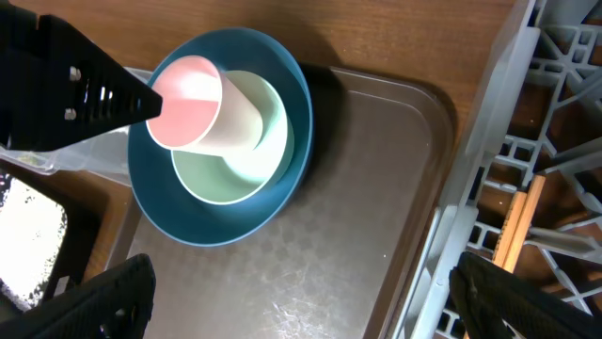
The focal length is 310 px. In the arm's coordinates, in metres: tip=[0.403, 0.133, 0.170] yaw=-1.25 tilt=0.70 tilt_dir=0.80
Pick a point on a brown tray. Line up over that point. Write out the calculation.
Brown tray: pixel (310, 279)
Where the gripper would land: (375, 244)
Offset right in the image ≈ -0.057 m
Offset up in the image ≈ -0.033 m
Image right, in the arm's axes = (cos(yaw), sin(yaw)) = (cos(-1.25), sin(-1.25)) = (0.315, -0.949)
Image up, in the arm's axes = (-sin(yaw), cos(yaw)) = (0.949, 0.315)
Move = offset right · image right + offset up · image up = -0.057 · (0.315, -0.949) + (-0.033) · (0.949, 0.315) = (-0.049, 0.044) m
New position = tip + move = (0.403, 0.133) + (-0.049, 0.044) = (0.354, 0.177) m
Distance to move = √((-0.049)² + 0.044²) = 0.066 m
Lined up to begin with (within 0.02 m)? 0.066 ≥ 0.02, so no
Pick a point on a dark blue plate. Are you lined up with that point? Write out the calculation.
Dark blue plate: pixel (201, 224)
Where the gripper would land: (375, 244)
Offset right in the image ≈ -0.159 m
Offset up in the image ≈ 0.015 m
Image right, in the arm's axes = (cos(yaw), sin(yaw)) = (cos(-1.25), sin(-1.25)) = (0.315, -0.949)
Image up, in the arm's axes = (-sin(yaw), cos(yaw)) = (0.949, 0.315)
Move = offset right · image right + offset up · image up = -0.159 · (0.315, -0.949) + 0.015 · (0.949, 0.315) = (-0.036, 0.156) m
New position = tip + move = (0.403, 0.133) + (-0.036, 0.156) = (0.367, 0.289) m
Distance to move = √((-0.036)² + 0.156²) = 0.160 m
Lined up (within 0.02 m)? 0.160 ≥ 0.02, so no
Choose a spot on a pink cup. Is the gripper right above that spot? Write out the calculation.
Pink cup: pixel (208, 122)
Where the gripper would land: (375, 244)
Offset right in the image ≈ -0.110 m
Offset up in the image ≈ 0.093 m
Image right, in the arm's axes = (cos(yaw), sin(yaw)) = (cos(-1.25), sin(-1.25)) = (0.315, -0.949)
Image up, in the arm's axes = (-sin(yaw), cos(yaw)) = (0.949, 0.315)
Move = offset right · image right + offset up · image up = -0.110 · (0.315, -0.949) + 0.093 · (0.949, 0.315) = (0.054, 0.134) m
New position = tip + move = (0.403, 0.133) + (0.054, 0.134) = (0.457, 0.267) m
Distance to move = √(0.054² + 0.134²) = 0.144 m
Lined up (within 0.02 m)? 0.144 ≥ 0.02, so no
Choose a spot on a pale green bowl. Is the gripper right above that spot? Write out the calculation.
Pale green bowl: pixel (222, 180)
Where the gripper would land: (375, 244)
Offset right in the image ≈ -0.140 m
Offset up in the image ≈ 0.057 m
Image right, in the arm's axes = (cos(yaw), sin(yaw)) = (cos(-1.25), sin(-1.25)) = (0.315, -0.949)
Image up, in the arm's axes = (-sin(yaw), cos(yaw)) = (0.949, 0.315)
Move = offset right · image right + offset up · image up = -0.140 · (0.315, -0.949) + 0.057 · (0.949, 0.315) = (0.010, 0.151) m
New position = tip + move = (0.403, 0.133) + (0.010, 0.151) = (0.413, 0.284) m
Distance to move = √(0.010² + 0.151²) = 0.151 m
Lined up (within 0.02 m)? 0.151 ≥ 0.02, so no
